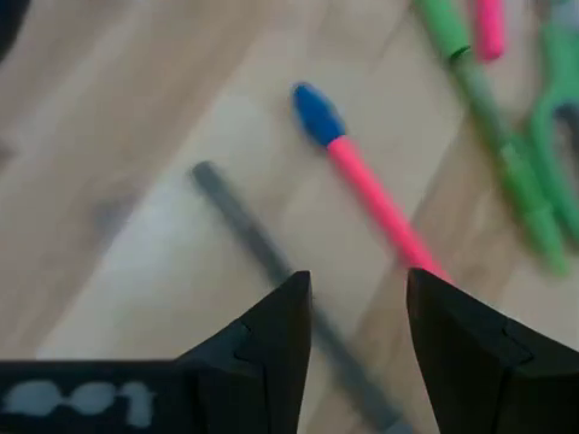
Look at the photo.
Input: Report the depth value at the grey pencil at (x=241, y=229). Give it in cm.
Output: 14.1
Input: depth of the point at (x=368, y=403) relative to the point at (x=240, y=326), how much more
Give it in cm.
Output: 6.1
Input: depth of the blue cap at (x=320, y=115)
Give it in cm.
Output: 14.3
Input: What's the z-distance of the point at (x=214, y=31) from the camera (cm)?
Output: 15.4
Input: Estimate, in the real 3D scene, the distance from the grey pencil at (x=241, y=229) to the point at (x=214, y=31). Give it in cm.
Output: 7.8
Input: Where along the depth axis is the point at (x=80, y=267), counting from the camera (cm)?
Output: 13.7
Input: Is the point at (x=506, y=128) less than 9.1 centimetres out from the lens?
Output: no
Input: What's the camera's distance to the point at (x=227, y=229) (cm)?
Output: 14.2
